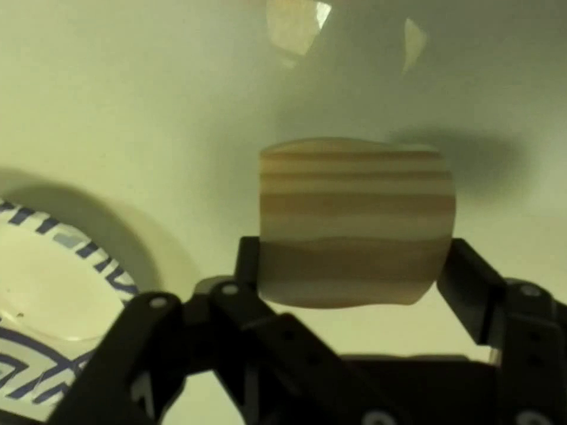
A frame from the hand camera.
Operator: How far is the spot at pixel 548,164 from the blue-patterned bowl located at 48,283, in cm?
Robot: Around 27.8 cm.
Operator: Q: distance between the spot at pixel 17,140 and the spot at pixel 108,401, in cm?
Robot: Roughly 19.2 cm.
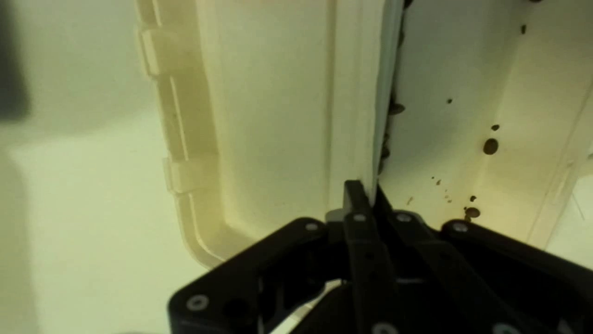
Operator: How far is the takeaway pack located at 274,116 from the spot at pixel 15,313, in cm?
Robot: Around 31.9 cm.
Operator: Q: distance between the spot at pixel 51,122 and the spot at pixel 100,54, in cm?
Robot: Roughly 6.8 cm.
